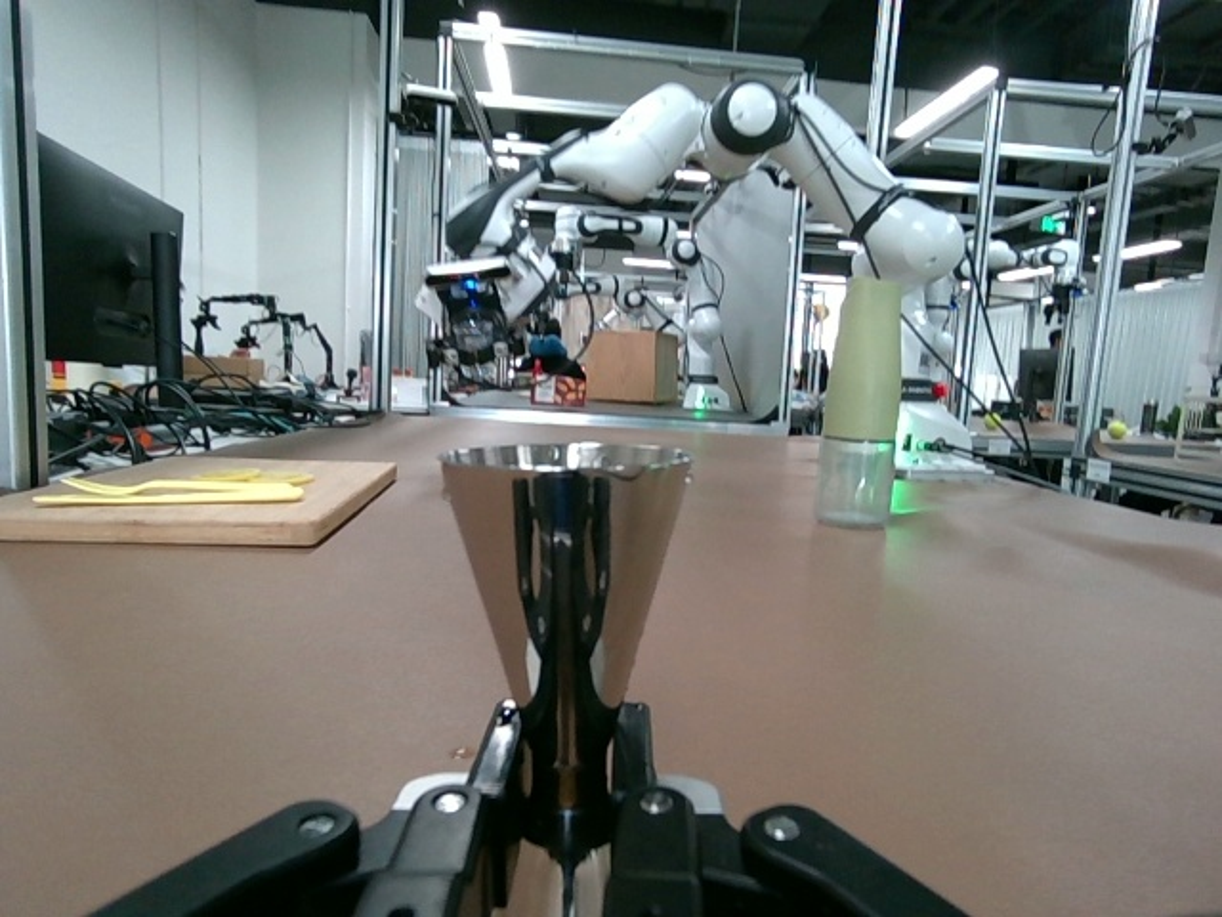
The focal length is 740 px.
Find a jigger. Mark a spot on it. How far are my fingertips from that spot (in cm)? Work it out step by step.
Where the fingertips would meet: at (571, 746), depth ≈ 16.4 cm
Jigger: at (566, 524), depth ≈ 11.6 cm
Forward = object depth − fingertip depth = 11.6 − 16.4 = -4.8 cm
Right of the fingertips ≈ 0.2 cm
Down from the fingertips ≈ -5.3 cm
Total distance = √(forward² + right² + down²) = √((-4.8)² + 0.2² + (-5.3)²) = 7.2 cm
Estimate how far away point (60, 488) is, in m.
0.57
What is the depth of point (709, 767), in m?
0.25
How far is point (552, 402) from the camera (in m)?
2.92
